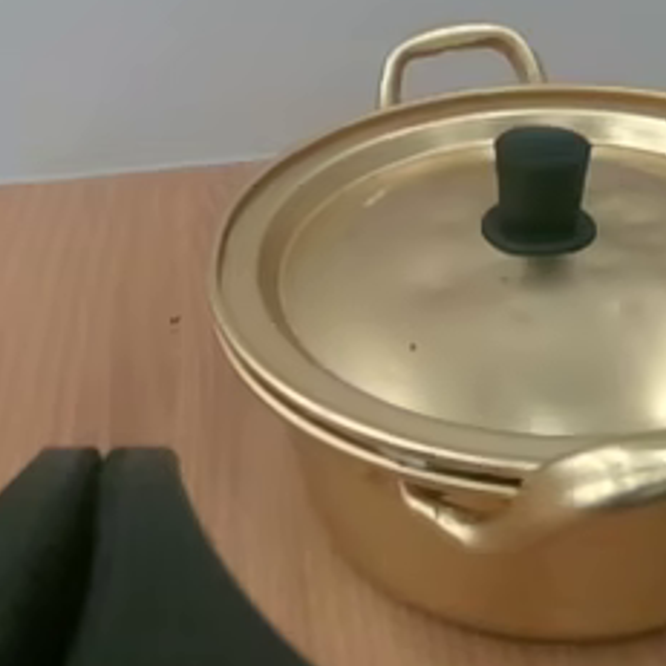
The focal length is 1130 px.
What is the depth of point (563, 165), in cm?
26.0
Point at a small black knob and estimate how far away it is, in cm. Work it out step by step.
Position in the image: (540, 162)
Edge pixels: (539, 128), (539, 255)
Size in pixels = 255 - 128 = 127 px
Actual size ≈ 3.0 cm
Distance from the camera = focal length * actual size / size in pixels = 1130 * 3.0 / 127 = 26.7 cm
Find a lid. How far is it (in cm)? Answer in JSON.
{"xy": [482, 278], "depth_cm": 26.4}
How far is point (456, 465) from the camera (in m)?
0.22
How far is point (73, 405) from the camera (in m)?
0.36
